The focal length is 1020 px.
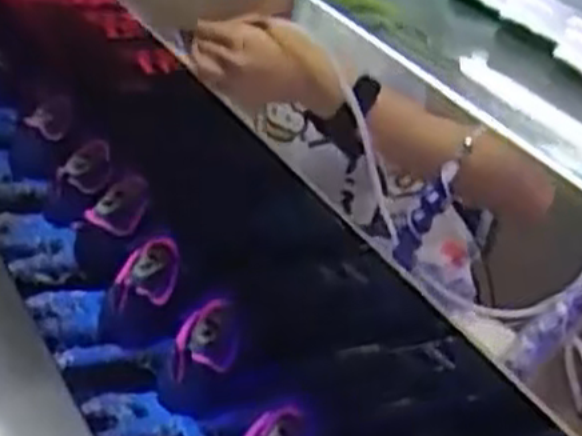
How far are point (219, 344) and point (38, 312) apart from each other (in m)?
0.196

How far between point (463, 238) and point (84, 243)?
15.77 inches

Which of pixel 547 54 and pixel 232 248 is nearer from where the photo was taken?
pixel 547 54

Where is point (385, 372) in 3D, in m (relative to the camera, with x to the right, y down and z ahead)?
(0.089, 0.147, 0.975)

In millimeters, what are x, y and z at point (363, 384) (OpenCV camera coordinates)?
(68, 156, 962)

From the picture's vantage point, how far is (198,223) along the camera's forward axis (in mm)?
1115

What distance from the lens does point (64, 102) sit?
3.672ft

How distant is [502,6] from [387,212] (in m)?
0.490

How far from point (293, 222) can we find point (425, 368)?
0.720 feet

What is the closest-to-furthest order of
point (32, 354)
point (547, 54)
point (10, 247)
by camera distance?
point (547, 54) < point (32, 354) < point (10, 247)

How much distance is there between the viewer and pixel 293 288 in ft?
3.641

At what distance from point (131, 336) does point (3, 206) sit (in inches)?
11.39

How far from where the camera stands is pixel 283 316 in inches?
44.10

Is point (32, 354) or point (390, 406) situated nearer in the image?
point (32, 354)

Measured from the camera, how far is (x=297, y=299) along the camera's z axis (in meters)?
1.111

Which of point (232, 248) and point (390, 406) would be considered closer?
point (390, 406)

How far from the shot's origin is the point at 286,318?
1119mm

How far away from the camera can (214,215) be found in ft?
3.661

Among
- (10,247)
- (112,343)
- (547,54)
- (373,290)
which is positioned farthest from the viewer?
(373,290)

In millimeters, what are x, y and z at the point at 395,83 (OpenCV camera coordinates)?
(104, -135, 1031)

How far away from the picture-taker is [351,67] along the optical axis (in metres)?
1.021

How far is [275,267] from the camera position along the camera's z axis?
3.633 feet

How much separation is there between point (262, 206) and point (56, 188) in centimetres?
22.0
